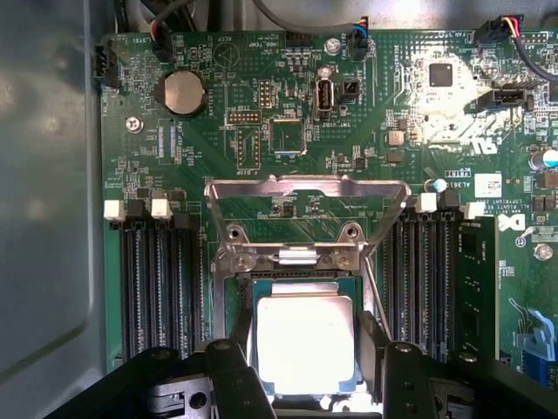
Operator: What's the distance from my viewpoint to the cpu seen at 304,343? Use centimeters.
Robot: The depth is 13.3 centimeters.
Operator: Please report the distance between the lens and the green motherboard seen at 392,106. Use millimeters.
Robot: Depth: 164 millimeters.
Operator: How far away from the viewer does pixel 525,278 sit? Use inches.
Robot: It's about 6.5 inches away.
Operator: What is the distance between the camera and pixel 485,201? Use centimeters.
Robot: That's 16.5 centimeters.
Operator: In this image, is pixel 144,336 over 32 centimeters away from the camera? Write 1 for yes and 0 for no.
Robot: 0
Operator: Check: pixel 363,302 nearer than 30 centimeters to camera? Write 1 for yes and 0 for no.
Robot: 1
